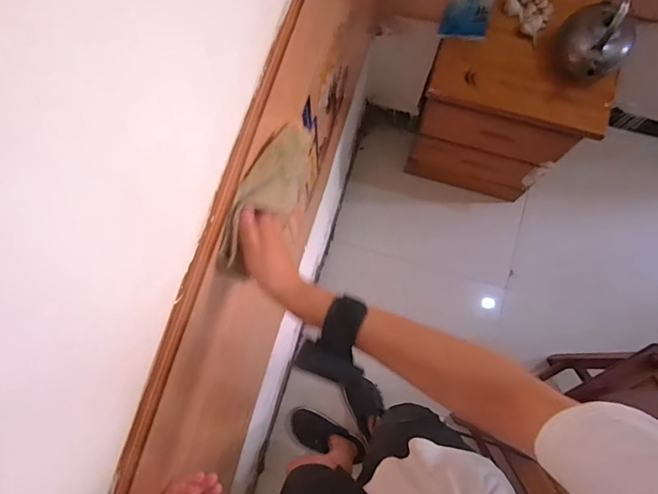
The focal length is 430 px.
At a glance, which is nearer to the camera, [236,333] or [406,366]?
[406,366]

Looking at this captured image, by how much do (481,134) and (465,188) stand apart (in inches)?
11.28

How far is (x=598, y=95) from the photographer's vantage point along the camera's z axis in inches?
43.70

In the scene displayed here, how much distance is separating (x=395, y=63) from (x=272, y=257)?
1.265 metres

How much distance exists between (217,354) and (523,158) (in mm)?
1066

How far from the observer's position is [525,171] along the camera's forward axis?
4.632ft

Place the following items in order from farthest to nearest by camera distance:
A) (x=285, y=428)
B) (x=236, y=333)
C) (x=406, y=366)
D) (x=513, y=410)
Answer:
1. (x=285, y=428)
2. (x=236, y=333)
3. (x=406, y=366)
4. (x=513, y=410)

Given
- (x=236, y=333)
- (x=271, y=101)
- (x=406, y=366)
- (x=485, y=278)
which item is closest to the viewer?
(x=406, y=366)

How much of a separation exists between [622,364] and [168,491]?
1.006m

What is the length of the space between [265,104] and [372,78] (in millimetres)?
1209

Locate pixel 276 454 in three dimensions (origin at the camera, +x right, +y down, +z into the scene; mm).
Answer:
(-172, 679, 1329)

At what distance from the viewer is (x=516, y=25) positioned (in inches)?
46.75

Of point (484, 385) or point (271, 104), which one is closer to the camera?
point (484, 385)

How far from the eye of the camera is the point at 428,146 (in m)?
1.440

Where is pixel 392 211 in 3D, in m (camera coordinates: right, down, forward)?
(0.239, -0.129, 1.656)

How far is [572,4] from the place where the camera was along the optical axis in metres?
1.492

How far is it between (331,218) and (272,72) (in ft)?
3.235

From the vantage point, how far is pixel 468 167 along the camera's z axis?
4.877ft

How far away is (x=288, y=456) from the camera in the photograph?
52.18 inches

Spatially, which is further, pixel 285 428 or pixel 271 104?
pixel 285 428

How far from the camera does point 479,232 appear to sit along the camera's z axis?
5.101 ft

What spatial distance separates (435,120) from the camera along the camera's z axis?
1.354m

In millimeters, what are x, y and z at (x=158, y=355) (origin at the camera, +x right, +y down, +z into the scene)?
(-146, 94, 350)
